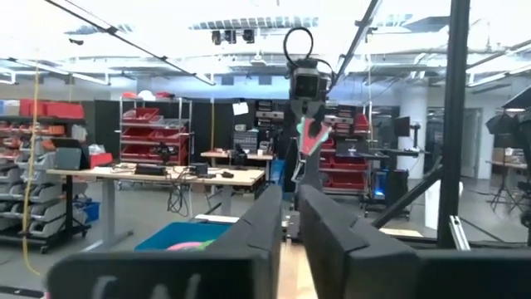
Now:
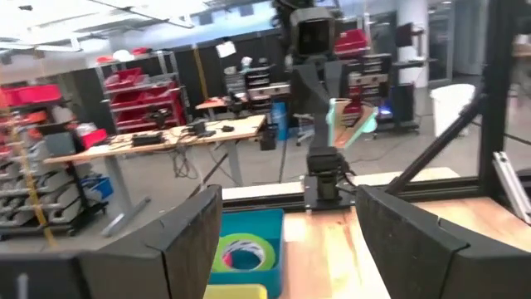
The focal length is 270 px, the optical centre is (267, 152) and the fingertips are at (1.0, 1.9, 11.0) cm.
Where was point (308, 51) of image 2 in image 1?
[300, 94]
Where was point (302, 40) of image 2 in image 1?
[298, 87]
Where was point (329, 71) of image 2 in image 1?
[311, 107]
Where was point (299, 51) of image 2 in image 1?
[294, 93]
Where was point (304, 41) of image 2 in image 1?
[299, 87]
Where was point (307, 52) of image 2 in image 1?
[300, 95]
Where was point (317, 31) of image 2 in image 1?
[309, 83]
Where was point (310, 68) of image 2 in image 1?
[299, 104]
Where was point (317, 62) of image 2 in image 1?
[304, 101]
